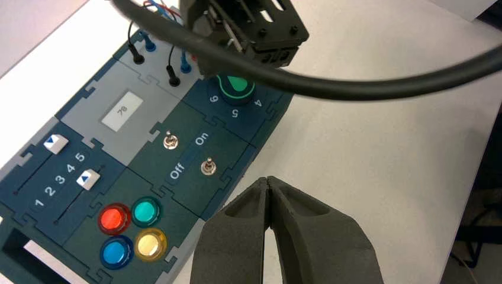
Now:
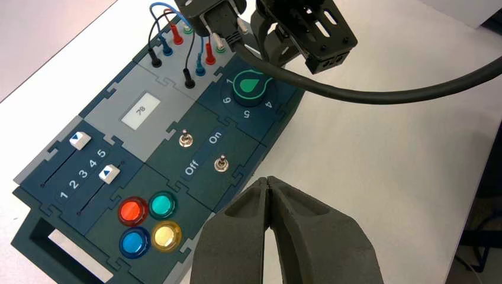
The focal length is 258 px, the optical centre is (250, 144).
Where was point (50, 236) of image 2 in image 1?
[25, 248]
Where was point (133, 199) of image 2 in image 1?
[115, 205]
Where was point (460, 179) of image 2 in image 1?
[455, 177]
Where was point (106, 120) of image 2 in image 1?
[84, 121]
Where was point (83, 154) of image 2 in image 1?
[59, 158]
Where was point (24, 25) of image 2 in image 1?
out of view
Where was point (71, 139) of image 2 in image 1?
[46, 143]
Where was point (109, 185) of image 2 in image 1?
[89, 191]
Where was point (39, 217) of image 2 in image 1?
[12, 227]
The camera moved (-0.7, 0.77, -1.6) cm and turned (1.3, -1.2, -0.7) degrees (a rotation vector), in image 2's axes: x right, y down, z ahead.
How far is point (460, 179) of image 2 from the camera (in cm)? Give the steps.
Same point in image 1: (455, 177)
Lens distortion: small
Without the rotation = (455, 177) rotated by (-1.3, 1.2, 0.7) degrees = (464, 186)
Parallax in y = 186 - 179 = 7 px, too small to triangulate
Estimated depth ≈ 40.7 cm
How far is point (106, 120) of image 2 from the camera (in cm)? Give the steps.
Same point in image 1: (84, 121)
Lens distortion: small
Without the rotation = (84, 121) rotated by (-1.3, 1.2, 0.7) degrees = (92, 125)
Parallax in x = 92 - 106 = -14 px
Pixels from centre = 92 - 250 = -158 px
Depth = (focal length * move right - pixels from centre * move ahead) / parallax = (258 * (-0.7) - (-158) * (-1.6)) / (-14) = (-180.6 - 252.8) / (-14) = -433.4 / (-14) = 31.0 cm
